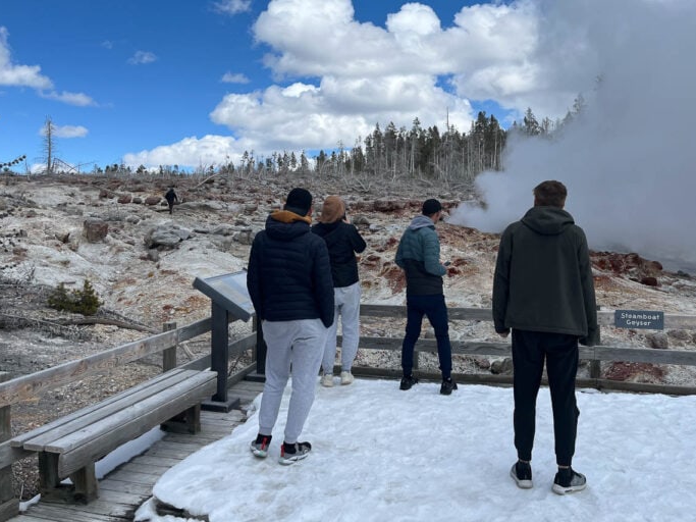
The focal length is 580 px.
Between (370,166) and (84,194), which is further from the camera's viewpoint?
(370,166)

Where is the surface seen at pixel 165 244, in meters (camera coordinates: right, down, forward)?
(-5.80, -0.54, 18.66)

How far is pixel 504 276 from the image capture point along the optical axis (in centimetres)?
382

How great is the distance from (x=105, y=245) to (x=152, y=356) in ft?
33.9

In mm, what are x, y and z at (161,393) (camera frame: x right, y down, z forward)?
(-1431, 1013, 4500)

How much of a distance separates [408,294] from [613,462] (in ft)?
7.98

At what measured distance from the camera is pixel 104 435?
146 inches

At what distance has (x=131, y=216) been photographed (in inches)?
866

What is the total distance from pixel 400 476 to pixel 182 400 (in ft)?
5.78

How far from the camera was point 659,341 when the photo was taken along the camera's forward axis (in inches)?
372

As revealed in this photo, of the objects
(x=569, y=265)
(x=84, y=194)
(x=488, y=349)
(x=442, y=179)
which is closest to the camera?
(x=569, y=265)

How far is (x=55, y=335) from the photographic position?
9797 millimetres

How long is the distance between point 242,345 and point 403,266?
6.31ft

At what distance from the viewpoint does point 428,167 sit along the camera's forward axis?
7436cm

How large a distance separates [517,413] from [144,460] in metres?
2.74

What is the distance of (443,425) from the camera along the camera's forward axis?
498 cm

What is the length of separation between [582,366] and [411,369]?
4.55 m

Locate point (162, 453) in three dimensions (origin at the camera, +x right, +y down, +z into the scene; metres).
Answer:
(-1.43, 1.48, 4.52)

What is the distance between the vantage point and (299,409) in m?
4.18

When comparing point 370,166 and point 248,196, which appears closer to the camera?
point 248,196

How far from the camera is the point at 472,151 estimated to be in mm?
72879

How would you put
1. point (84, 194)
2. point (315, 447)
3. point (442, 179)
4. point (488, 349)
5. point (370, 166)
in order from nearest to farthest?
point (315, 447) < point (488, 349) < point (84, 194) < point (442, 179) < point (370, 166)

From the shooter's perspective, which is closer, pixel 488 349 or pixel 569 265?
pixel 569 265
